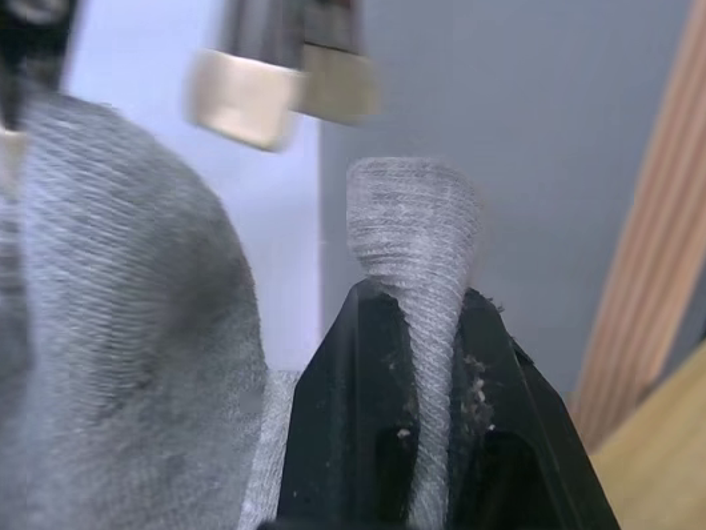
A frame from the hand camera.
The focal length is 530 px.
The estimated depth of the light grey sock at pixel (413, 231) from the camera is eight centimetres.
Measured from the camera, the spot at pixel (405, 224) is eight centimetres away.
In camera coordinates, the spot at pixel (440, 199) has a depth of eight centimetres.
The distance between the lens and the spot at pixel (207, 345) is nine centimetres.
Measured point to point, the light grey sock at pixel (413, 231) and the spot at pixel (468, 429) are three centimetres apart.
The camera is separated from the spot at pixel (468, 429) by seven centimetres.
The z-distance from the camera to the spot at pixel (412, 272) is eight centimetres.
